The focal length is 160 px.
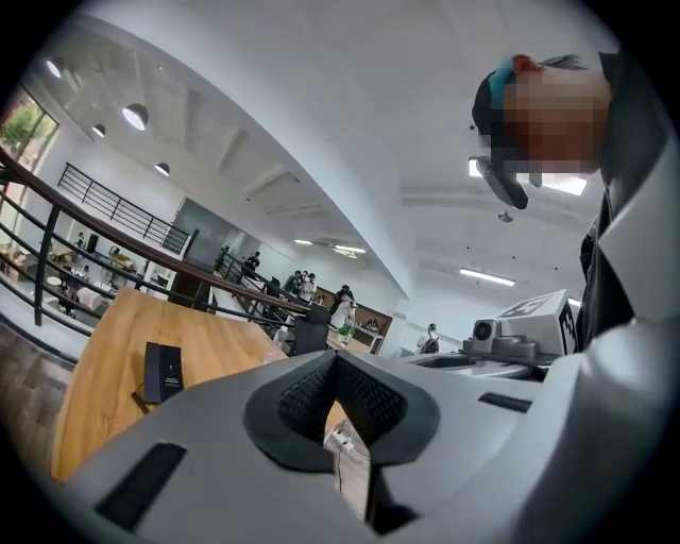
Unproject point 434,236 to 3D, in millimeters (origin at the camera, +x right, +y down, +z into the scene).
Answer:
(2205, -861, 3329)

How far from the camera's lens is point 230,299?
3.553m

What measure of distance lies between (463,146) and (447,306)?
12.974ft

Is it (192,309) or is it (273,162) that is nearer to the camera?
(192,309)

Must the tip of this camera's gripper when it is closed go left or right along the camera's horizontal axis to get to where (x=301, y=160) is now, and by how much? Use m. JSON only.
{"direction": "left", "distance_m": 0.331}

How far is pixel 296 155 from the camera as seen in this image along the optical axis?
1192 mm

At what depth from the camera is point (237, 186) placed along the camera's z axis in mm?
5221

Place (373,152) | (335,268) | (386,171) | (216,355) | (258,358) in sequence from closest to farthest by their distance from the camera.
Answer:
(216,355), (258,358), (373,152), (386,171), (335,268)

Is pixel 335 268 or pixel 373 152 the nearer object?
pixel 373 152

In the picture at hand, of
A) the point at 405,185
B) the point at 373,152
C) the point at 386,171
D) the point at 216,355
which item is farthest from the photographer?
the point at 405,185

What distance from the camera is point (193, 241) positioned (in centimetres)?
487.6

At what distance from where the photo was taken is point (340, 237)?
5743mm

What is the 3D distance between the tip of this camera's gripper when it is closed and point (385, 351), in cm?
512.7

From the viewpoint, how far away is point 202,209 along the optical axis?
487.0 cm

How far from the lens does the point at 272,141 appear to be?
40.99 inches

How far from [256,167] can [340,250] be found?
11.979 feet

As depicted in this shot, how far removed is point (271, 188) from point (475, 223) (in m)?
5.534

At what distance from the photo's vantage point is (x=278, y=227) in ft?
23.566

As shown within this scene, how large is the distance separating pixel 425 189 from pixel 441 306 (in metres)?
3.274

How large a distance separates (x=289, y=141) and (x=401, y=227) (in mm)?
2588

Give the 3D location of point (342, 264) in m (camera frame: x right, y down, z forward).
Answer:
(0.186, -0.388, 6.340)

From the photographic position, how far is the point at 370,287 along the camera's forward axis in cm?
545.7

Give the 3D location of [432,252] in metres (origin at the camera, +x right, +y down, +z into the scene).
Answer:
(2.490, -0.564, 3.845)

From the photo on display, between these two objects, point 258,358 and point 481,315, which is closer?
point 258,358

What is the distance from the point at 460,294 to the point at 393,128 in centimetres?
438.7

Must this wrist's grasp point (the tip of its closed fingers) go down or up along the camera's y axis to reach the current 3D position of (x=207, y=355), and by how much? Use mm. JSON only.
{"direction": "down", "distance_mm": 310}

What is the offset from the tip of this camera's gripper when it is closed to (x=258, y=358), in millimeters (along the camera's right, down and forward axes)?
(-443, 414, 665)
